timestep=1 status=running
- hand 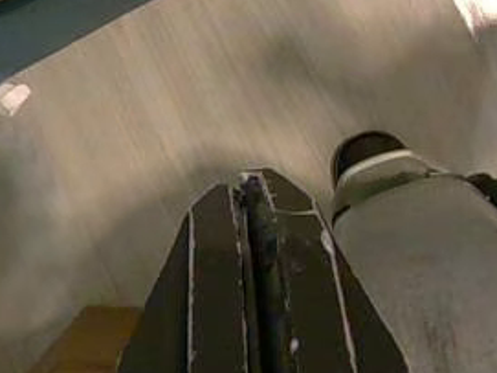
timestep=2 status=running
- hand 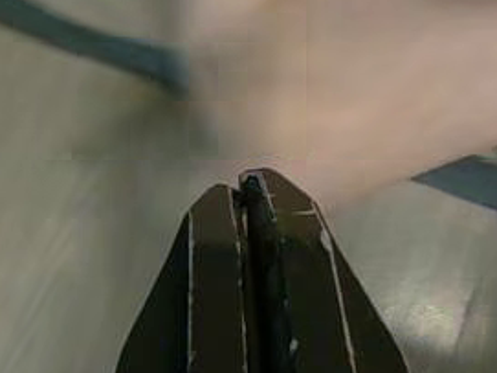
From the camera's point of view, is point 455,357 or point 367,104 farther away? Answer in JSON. {"value": "point 455,357"}
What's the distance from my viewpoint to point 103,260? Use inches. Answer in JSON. {"value_in": 28.6}
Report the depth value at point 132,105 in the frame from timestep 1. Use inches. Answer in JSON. {"value_in": 26.7}
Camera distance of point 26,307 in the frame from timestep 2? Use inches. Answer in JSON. {"value_in": 28.7}
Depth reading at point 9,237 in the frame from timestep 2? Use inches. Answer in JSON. {"value_in": 29.2}
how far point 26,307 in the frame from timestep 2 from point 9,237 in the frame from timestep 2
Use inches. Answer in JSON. {"value_in": 2.8}
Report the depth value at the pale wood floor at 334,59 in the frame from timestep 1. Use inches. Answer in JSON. {"value_in": 25.4}
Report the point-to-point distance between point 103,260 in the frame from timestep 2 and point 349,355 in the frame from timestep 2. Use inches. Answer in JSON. {"value_in": 26.5}
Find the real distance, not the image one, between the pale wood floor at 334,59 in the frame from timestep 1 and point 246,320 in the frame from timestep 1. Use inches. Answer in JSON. {"value_in": 23.0}
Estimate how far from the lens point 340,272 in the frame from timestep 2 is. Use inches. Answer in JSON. {"value_in": 3.1}
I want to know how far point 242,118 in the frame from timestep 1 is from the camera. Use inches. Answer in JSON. {"value_in": 26.2}
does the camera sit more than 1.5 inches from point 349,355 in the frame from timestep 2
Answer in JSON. {"value": true}
